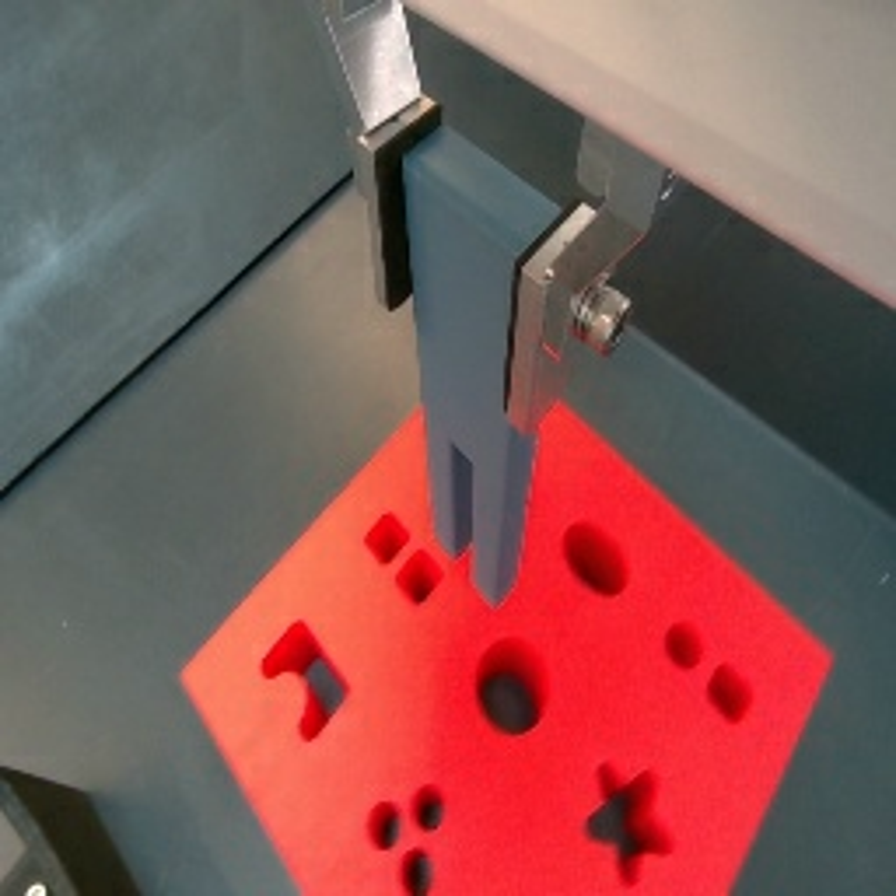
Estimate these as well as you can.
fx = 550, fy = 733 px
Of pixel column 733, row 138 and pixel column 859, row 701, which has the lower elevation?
Pixel column 859, row 701.
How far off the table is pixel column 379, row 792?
About 0.050 m.
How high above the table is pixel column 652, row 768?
About 0.050 m.
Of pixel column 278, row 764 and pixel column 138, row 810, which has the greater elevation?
Pixel column 278, row 764.
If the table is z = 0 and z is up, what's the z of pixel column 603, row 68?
About 0.274 m.
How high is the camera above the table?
About 0.319 m.
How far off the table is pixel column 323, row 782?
About 0.050 m.
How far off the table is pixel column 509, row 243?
About 0.240 m.
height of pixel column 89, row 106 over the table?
About 0.094 m.
